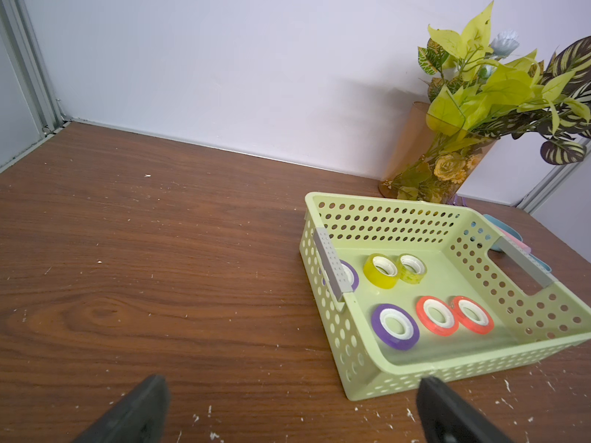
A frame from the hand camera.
The point at column 244, row 401 lies at roughly 0.197m from the camera.
The segment joining the point at column 547, row 353 and the point at column 128, row 229 has a length of 0.510m.
From the lens, the point at column 547, row 353 is about 0.273m away.
From the viewpoint of this photo, the point at column 194, row 216 is 0.354m away.
The distance between the lens and the point at column 128, row 229 is 0.305m.
In the depth comparison of the point at column 375, row 229 and the point at column 526, row 162, the closer one is the point at column 375, row 229.
